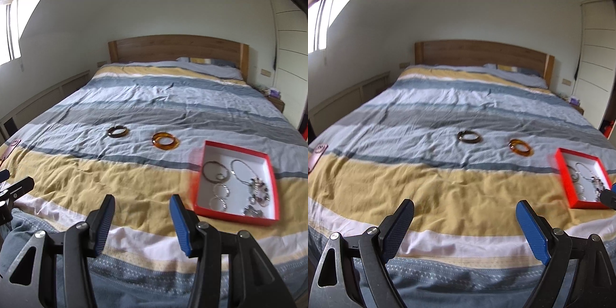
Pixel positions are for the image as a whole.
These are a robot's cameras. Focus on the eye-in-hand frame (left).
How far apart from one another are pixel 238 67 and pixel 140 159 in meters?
1.85

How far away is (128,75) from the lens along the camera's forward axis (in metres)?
1.29

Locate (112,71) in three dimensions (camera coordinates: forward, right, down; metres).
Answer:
(1.338, -0.425, -0.887)

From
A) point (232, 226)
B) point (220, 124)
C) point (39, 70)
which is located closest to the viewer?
point (232, 226)

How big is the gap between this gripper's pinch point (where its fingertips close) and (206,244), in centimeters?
7.5

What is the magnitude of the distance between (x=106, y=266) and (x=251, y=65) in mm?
2256

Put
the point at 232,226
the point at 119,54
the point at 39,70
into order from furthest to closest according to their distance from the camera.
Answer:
the point at 119,54
the point at 39,70
the point at 232,226

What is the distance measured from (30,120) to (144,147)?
147.1 centimetres

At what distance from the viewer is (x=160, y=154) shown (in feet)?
1.32

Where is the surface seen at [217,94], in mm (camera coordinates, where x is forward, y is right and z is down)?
(820, 413, -384)

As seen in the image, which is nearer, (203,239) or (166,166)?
(203,239)

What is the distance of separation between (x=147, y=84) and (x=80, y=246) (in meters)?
1.12

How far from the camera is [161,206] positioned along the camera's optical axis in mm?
280

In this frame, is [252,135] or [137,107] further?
[137,107]

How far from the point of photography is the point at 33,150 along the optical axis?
441mm

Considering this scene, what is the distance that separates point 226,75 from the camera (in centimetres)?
124.9

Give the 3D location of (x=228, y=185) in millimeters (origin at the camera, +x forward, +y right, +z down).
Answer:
(315, 182, 73)

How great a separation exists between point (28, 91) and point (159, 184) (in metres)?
1.62

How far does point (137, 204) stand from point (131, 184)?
0.06m

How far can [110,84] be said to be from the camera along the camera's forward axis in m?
1.10

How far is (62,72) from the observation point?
1.38 m

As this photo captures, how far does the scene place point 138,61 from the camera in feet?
5.38

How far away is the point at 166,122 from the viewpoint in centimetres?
53.9

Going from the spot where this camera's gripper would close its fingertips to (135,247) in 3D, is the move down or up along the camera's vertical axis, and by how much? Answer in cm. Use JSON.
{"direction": "down", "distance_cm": 12.2}

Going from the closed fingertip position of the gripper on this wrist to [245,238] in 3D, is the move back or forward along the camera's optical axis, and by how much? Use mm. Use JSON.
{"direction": "back", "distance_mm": 63}

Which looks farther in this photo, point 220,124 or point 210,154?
point 220,124

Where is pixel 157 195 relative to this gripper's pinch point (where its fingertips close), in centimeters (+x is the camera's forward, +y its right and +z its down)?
(17.6, 1.8, 4.7)
